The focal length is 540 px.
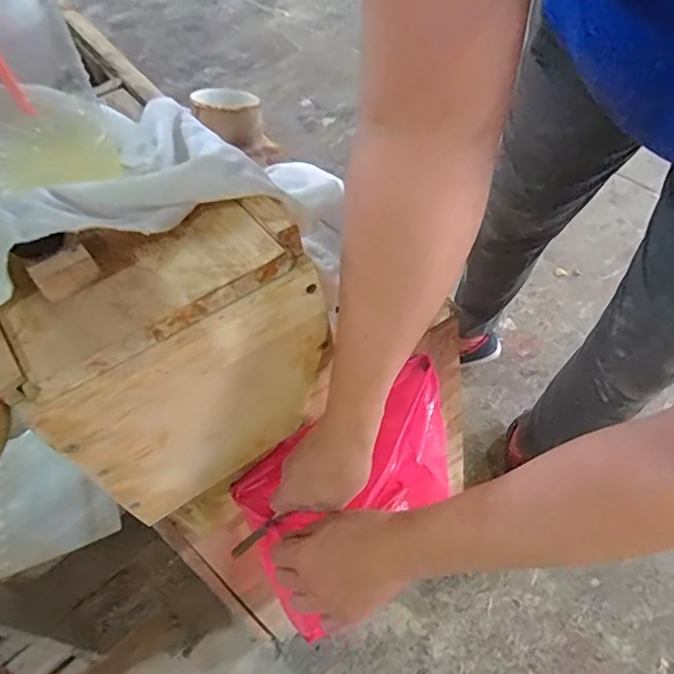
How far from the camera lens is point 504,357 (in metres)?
1.168

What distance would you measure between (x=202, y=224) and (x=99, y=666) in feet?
2.764

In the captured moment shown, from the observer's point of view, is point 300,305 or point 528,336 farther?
point 528,336

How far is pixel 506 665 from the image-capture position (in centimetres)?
78.6

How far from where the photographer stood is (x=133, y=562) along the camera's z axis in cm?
96.7

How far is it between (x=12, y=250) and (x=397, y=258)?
0.207 metres

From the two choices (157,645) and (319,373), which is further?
(157,645)

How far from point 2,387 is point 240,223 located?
160 mm

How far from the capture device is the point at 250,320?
34.6 cm

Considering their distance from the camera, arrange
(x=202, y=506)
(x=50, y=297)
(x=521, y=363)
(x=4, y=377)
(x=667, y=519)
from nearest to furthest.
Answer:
(x=667, y=519)
(x=4, y=377)
(x=50, y=297)
(x=202, y=506)
(x=521, y=363)

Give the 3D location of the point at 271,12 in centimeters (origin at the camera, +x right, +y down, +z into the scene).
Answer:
(-25.1, -131.4, 238.4)

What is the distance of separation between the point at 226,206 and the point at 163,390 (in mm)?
124

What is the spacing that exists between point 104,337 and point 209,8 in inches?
98.39

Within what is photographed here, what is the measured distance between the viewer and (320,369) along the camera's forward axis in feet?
1.391

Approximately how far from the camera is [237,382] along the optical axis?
37.7 centimetres

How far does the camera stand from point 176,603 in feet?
2.983

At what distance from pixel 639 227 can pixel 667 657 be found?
1010 millimetres

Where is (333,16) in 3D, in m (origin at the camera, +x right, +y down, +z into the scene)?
(-0.001, -1.267, 2.298)

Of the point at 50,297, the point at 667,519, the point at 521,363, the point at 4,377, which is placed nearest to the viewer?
the point at 667,519

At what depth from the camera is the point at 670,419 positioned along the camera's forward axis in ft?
0.869

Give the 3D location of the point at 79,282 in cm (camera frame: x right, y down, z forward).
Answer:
(-14.6, -2.9, 32.9)

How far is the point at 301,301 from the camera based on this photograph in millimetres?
362

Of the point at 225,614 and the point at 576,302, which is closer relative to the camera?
the point at 225,614
